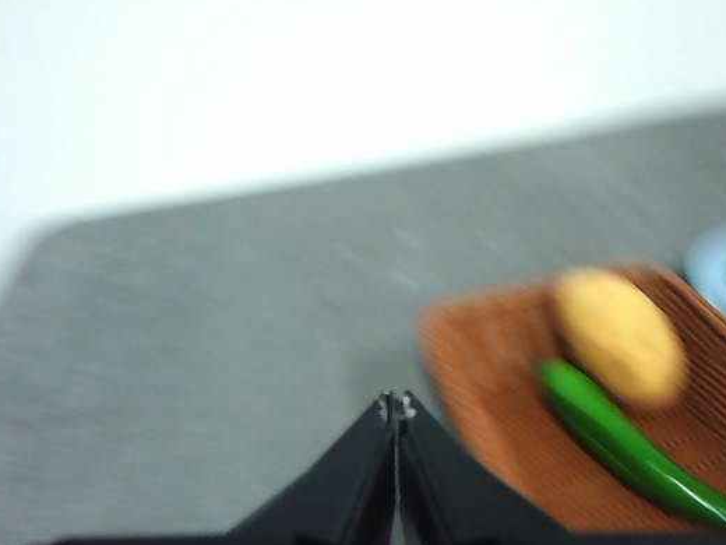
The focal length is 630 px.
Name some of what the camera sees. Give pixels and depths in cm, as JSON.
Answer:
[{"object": "long green vegetable", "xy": [644, 456], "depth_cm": 35.1}, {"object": "round tan potato", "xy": [619, 336], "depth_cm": 39.1}]

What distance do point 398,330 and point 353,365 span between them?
0.174 ft

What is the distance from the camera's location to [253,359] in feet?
1.721

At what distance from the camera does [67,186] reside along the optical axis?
77.1 cm

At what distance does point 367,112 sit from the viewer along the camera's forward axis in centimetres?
78.0

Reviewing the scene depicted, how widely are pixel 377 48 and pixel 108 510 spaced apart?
21.88 inches

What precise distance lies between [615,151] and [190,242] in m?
0.507

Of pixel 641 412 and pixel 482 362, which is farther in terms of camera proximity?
pixel 482 362

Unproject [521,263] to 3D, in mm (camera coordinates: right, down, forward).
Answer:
(149, -9, 589)

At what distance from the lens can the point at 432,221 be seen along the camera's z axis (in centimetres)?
67.8

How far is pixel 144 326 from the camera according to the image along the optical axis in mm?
587

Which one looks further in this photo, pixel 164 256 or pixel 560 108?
pixel 560 108

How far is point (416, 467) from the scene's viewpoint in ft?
0.318

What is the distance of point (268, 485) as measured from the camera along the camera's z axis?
41.5 centimetres

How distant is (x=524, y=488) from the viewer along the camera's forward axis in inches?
14.73

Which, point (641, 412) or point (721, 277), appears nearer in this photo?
point (641, 412)

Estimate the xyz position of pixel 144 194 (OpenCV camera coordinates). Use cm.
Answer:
(-26.5, -9.4, 79.0)

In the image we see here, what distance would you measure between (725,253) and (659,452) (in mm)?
248
